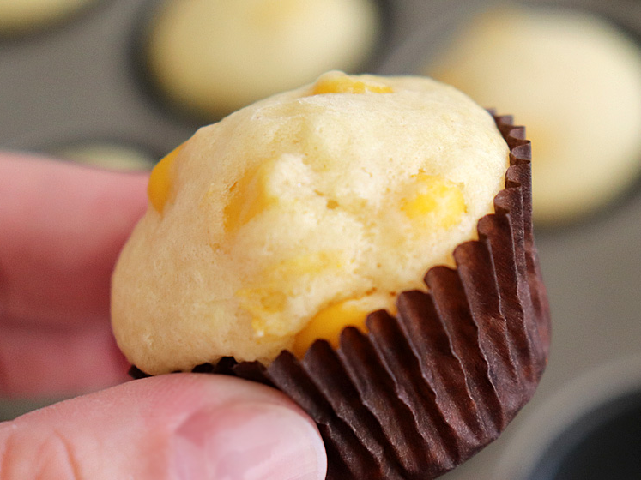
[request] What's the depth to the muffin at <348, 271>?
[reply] Approximately 125mm.
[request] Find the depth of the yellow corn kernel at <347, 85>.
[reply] I'd estimate 137mm.
